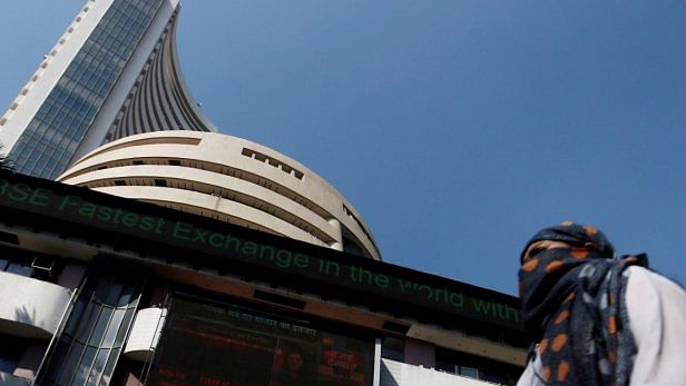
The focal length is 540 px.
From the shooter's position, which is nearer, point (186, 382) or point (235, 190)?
point (186, 382)

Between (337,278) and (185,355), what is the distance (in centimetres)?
676

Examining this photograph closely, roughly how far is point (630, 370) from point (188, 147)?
1180 inches

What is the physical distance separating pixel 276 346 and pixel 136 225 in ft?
24.3

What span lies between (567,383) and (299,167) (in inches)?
1193

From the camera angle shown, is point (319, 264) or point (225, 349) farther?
point (319, 264)

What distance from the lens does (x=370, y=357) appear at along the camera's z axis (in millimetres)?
17278

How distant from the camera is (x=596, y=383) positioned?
1.99 metres

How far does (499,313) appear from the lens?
69.9ft

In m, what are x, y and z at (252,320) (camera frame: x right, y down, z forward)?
(-2.77, 3.92, 16.70)

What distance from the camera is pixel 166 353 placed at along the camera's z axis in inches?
589

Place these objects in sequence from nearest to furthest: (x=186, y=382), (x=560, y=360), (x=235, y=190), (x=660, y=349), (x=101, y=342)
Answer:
1. (x=660, y=349)
2. (x=560, y=360)
3. (x=186, y=382)
4. (x=101, y=342)
5. (x=235, y=190)

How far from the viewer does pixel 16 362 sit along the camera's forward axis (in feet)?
57.1

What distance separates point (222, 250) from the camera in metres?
19.8

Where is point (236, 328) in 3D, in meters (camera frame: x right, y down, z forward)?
(-3.16, 4.04, 16.23)

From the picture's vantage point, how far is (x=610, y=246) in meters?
2.37

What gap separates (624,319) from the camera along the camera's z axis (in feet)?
6.35

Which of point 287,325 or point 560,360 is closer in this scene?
point 560,360

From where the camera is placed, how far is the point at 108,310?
1866 centimetres

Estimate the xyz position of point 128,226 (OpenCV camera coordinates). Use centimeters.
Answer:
(-766, 119, 1960)

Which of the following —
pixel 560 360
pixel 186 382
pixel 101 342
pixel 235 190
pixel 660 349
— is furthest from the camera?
pixel 235 190

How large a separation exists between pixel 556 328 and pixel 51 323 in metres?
18.4

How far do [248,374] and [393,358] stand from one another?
7304 mm
